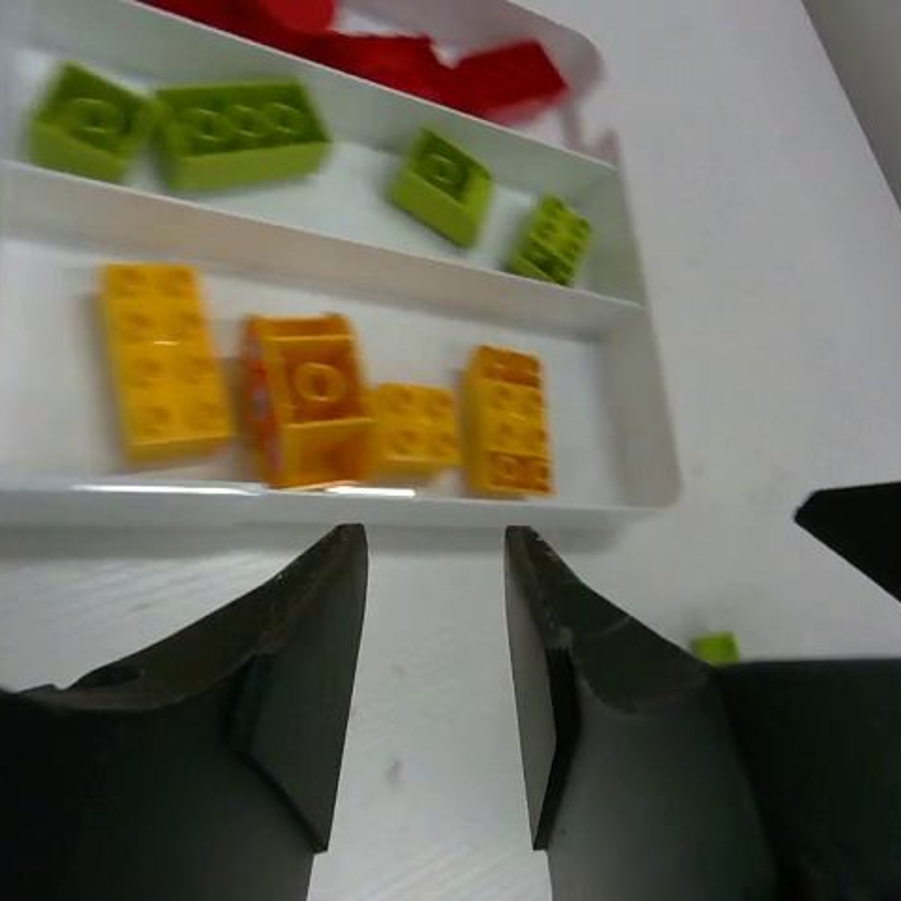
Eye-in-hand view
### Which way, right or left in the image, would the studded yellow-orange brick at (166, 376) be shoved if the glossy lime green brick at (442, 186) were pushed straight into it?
left

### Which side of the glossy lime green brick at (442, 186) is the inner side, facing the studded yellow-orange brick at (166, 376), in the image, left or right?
left

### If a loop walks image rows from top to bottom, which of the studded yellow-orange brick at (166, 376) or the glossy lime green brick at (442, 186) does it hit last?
the studded yellow-orange brick

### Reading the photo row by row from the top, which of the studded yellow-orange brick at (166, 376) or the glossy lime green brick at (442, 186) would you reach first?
the glossy lime green brick

